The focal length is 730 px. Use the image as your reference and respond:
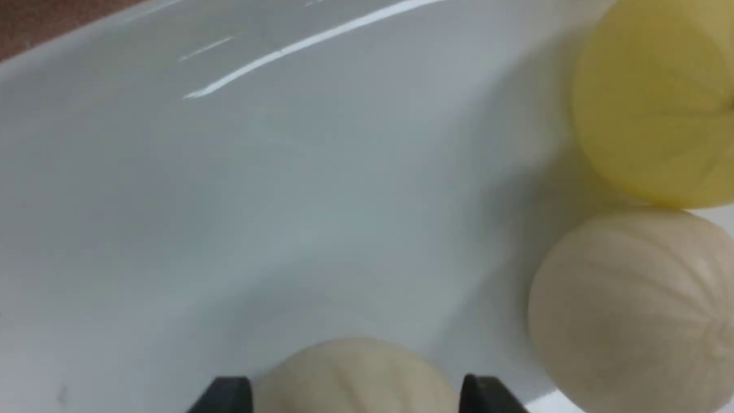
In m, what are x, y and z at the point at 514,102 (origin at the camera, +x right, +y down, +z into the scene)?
(0.036, -0.025, 0.181)

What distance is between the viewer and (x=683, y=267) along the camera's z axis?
158 mm

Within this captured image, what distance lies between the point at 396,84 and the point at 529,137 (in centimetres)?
3.8

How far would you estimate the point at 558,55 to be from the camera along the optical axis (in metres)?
0.184

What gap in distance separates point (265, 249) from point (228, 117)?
3.0cm

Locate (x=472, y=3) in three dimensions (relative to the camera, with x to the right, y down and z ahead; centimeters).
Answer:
(2.4, -4.7, 17.4)

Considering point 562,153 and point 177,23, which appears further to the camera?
point 562,153

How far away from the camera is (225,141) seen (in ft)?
0.520

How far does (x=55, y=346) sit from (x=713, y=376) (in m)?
0.139

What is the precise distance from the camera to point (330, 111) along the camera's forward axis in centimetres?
16.6

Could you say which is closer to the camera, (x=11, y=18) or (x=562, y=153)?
(x=11, y=18)

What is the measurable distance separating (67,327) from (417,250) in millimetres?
81

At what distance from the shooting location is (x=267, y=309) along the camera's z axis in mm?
165

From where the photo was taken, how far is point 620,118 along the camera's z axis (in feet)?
0.544

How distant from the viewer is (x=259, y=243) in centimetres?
16.3

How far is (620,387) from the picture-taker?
0.163 m
